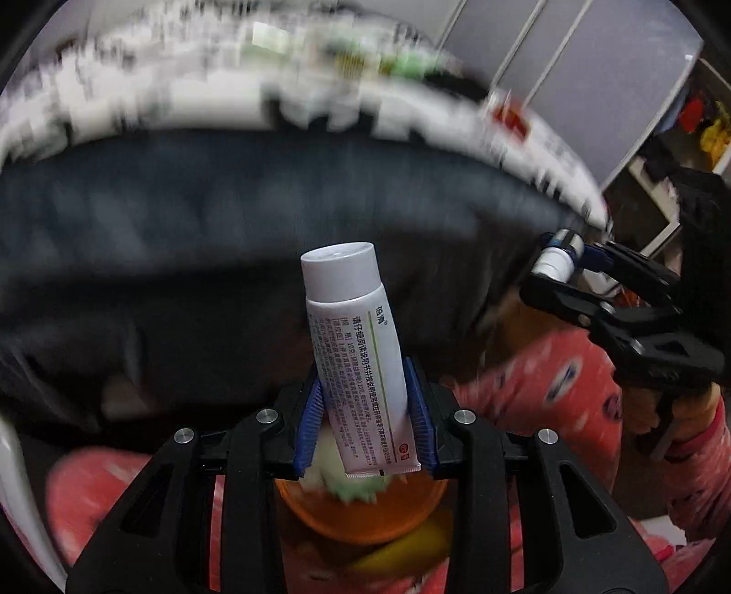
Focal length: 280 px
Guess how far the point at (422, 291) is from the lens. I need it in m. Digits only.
0.240

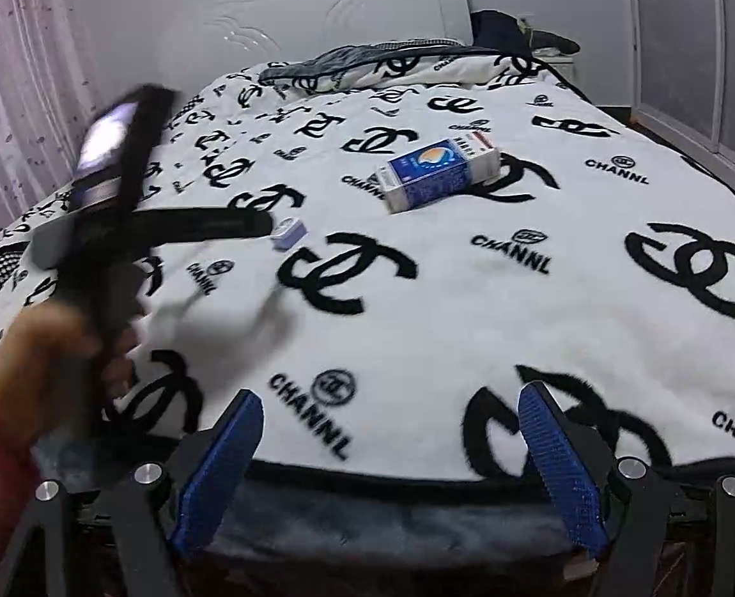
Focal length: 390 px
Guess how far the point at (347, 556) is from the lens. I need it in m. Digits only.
0.175

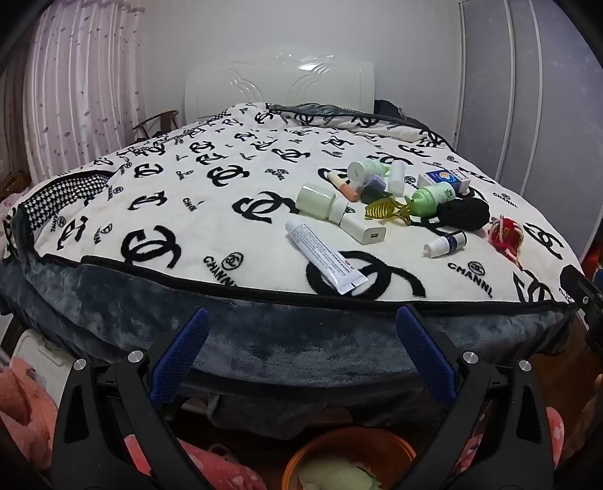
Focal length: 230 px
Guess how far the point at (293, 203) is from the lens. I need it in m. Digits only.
0.357

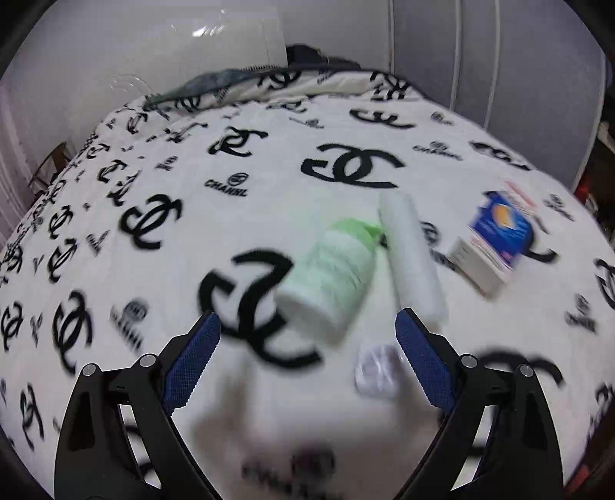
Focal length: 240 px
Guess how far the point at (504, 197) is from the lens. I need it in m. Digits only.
0.163

